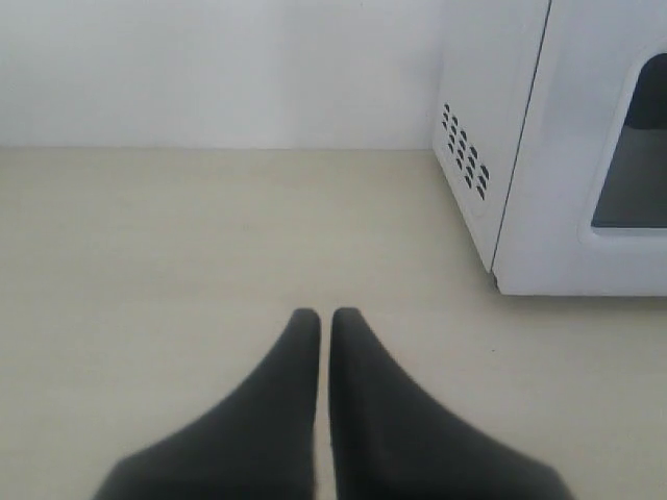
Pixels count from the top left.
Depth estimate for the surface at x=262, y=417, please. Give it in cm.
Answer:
7.0
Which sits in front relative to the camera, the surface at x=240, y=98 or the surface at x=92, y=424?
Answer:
surface at x=92, y=424
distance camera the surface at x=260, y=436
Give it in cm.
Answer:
6.4
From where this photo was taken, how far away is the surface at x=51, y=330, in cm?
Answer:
38.3
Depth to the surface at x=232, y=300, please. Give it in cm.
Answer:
41.0
